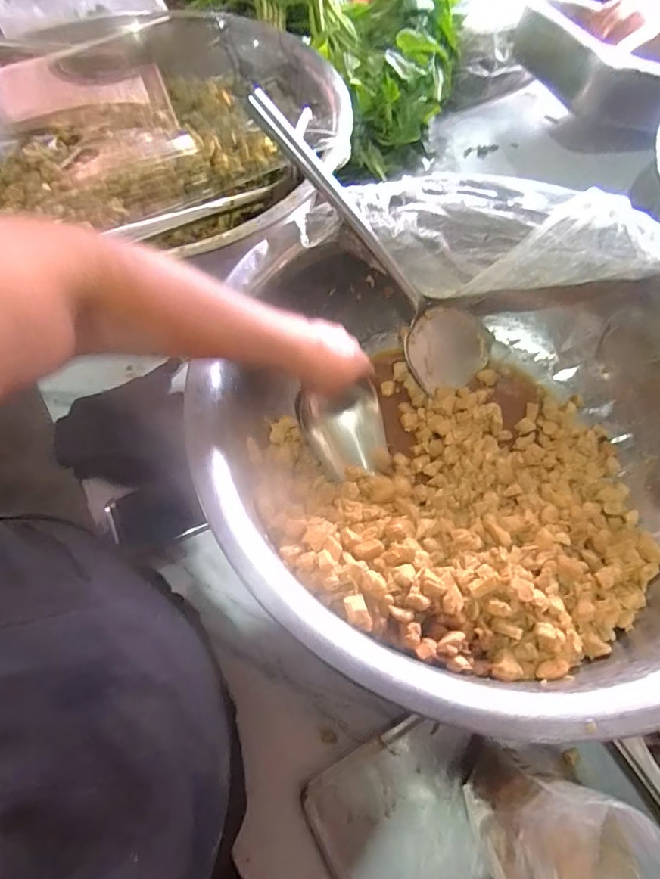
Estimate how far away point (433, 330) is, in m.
0.567
